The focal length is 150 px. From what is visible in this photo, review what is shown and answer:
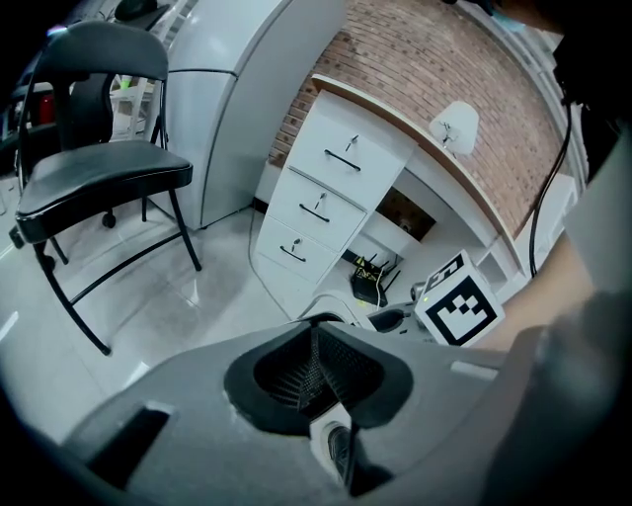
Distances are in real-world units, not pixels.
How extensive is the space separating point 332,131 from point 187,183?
404 millimetres

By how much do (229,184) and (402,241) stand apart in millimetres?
1067

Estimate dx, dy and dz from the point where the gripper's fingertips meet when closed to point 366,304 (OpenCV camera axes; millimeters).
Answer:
(302, 280, 734)

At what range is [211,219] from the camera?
682mm

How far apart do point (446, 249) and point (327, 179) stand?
0.760 meters

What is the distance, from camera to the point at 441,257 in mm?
683

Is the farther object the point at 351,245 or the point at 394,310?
the point at 351,245

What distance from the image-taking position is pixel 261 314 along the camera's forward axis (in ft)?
1.698

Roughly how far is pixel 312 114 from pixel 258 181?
722mm

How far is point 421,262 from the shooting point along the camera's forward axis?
80.9 cm

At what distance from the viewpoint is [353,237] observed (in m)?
0.513

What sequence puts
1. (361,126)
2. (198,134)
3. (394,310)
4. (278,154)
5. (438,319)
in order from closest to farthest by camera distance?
1. (438,319)
2. (394,310)
3. (361,126)
4. (198,134)
5. (278,154)

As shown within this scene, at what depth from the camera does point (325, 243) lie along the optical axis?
544 mm

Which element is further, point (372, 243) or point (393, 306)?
point (372, 243)

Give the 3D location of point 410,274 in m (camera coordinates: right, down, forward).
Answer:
(0.600, 0.157, 0.848)

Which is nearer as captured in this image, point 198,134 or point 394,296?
point 198,134

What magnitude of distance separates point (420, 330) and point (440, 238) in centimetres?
89.0

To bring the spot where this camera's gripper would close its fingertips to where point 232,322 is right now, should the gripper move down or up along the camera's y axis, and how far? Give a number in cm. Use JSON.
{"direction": "down", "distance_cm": 19.6}

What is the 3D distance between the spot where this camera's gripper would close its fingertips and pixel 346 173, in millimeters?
415

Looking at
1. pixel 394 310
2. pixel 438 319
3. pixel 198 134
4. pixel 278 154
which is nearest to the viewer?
pixel 438 319

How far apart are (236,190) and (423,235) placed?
1242 millimetres

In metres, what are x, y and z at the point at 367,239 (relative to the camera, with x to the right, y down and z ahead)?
(0.367, -0.069, 1.013)

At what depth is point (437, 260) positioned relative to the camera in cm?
70.0

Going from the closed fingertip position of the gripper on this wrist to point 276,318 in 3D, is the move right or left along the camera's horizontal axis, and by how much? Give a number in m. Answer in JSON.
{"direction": "left", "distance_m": 0.156}

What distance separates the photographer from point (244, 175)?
751 mm

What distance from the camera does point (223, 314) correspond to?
0.446 m

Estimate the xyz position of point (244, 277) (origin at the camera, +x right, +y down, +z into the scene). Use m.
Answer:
(-0.305, 0.120, 0.604)
